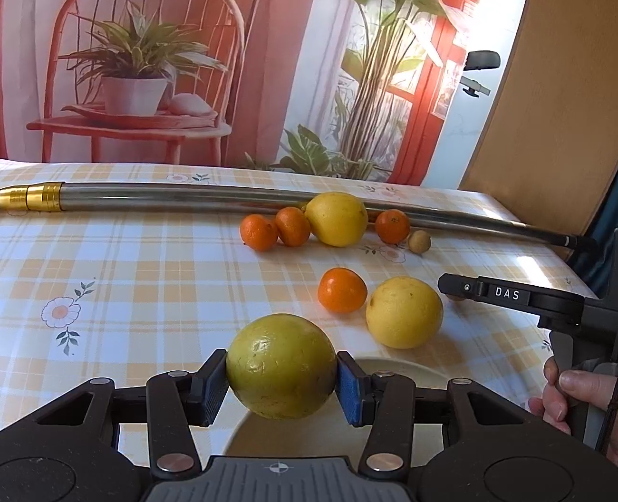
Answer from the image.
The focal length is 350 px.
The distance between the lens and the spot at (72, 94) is 57.1 cm.
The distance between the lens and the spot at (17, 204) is 27.4 cm.
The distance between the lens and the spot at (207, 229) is 33.5 cm.
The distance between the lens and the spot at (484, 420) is 7.8 cm.
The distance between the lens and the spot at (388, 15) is 62.8 cm.
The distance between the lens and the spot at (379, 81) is 72.0 cm.
